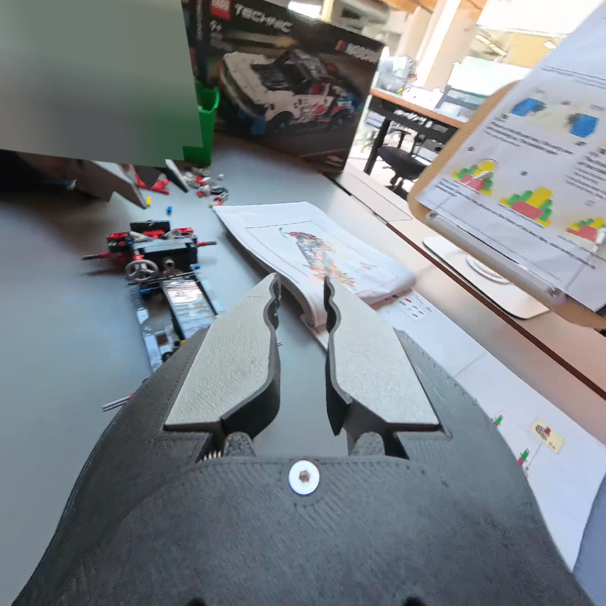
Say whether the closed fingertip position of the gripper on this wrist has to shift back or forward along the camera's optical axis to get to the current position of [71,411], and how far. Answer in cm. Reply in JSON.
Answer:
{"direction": "forward", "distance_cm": 2.1}

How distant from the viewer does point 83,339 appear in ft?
0.692

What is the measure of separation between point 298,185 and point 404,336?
547 millimetres

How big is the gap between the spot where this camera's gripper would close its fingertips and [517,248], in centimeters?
36.4

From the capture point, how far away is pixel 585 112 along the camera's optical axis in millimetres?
332

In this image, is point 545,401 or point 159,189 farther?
point 159,189

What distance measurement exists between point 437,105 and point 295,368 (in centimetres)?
297.2

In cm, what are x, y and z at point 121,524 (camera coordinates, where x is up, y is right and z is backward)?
(-3.8, -3.1, -4.4)

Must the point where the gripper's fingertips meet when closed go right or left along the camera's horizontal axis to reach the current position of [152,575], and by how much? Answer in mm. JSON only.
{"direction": "left", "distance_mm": 22}

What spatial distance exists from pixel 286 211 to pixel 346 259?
168mm

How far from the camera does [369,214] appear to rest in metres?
0.546

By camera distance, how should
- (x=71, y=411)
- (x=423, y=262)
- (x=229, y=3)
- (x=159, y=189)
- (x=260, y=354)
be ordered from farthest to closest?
(x=229, y=3)
(x=423, y=262)
(x=159, y=189)
(x=71, y=411)
(x=260, y=354)

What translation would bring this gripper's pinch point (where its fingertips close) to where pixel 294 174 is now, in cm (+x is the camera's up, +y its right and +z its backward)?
(29.6, -2.0, -45.8)

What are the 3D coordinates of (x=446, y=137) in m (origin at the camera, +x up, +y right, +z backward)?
(1.051, 0.907, -1.610)

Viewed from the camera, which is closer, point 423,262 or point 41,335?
point 41,335

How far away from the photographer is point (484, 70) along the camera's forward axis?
3913mm

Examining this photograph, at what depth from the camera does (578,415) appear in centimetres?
28.1

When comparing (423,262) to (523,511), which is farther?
(423,262)

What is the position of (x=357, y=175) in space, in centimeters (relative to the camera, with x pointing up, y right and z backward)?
(36.3, 15.6, -72.5)

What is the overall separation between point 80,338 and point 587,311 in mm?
541

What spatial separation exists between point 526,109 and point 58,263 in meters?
0.629

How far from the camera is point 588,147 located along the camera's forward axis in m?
0.326

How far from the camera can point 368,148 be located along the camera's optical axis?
13.502ft

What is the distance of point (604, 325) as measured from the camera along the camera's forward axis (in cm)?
30.1

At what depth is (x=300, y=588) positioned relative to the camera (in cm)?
3.8

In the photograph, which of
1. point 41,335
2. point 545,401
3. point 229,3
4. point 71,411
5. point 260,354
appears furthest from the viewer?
point 229,3

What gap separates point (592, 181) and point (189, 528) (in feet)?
1.678
